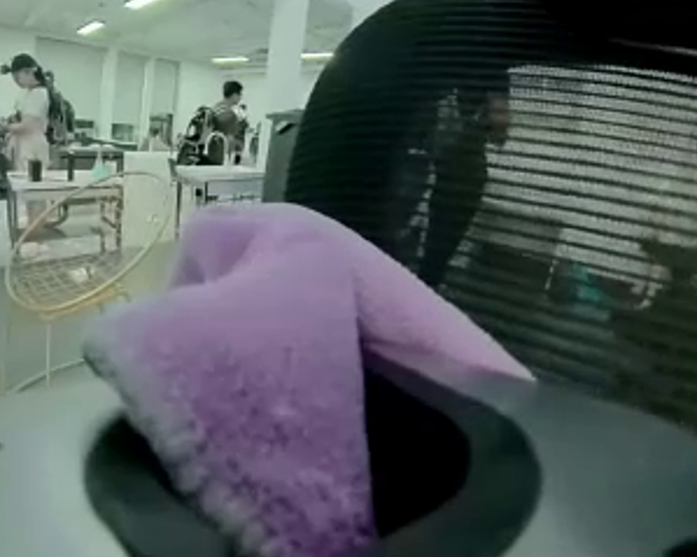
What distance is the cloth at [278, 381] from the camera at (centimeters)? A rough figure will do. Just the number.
8

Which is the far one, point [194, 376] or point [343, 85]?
point [343, 85]

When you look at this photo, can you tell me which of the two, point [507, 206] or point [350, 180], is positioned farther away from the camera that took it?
point [350, 180]

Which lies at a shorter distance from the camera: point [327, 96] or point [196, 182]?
point [327, 96]

